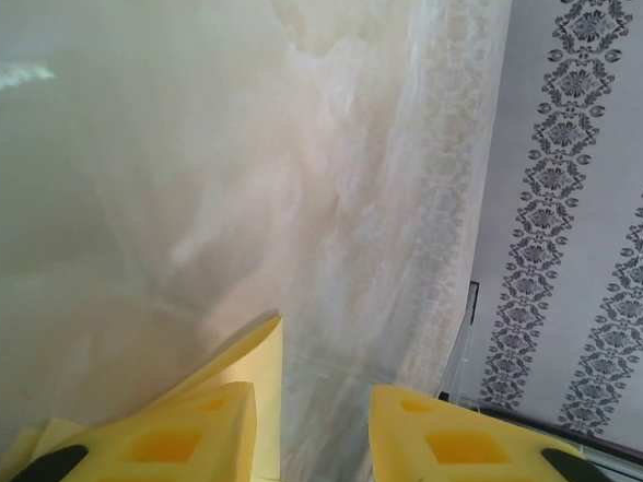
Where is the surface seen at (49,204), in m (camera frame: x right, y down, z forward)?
(-0.036, -0.005, 0.055)

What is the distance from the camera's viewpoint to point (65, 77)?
54mm

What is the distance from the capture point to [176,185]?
75 mm

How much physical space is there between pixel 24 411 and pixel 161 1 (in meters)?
0.063

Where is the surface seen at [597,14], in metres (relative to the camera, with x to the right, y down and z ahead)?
(0.295, -0.242, 0.466)

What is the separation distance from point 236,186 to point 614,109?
56.3 centimetres

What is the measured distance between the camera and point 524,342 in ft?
2.380

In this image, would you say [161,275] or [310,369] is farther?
[310,369]

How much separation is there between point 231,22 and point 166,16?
0.016m

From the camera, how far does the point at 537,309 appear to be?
68.3cm

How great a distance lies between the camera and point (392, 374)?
0.871 feet

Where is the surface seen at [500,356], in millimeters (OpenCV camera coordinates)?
(315, 205, 762)

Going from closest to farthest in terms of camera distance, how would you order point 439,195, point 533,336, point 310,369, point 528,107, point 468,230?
point 310,369 → point 439,195 → point 468,230 → point 528,107 → point 533,336

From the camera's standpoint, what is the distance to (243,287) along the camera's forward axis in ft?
0.331

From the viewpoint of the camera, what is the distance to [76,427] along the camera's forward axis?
0.066 m

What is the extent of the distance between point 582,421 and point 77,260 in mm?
912

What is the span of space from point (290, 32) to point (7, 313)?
0.078 metres

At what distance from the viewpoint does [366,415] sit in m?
0.231

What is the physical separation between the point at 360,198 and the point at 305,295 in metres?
0.044

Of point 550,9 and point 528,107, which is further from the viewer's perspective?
point 528,107

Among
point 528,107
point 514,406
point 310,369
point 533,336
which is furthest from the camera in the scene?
point 514,406

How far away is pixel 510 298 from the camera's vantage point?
69.3cm

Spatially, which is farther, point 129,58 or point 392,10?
point 392,10
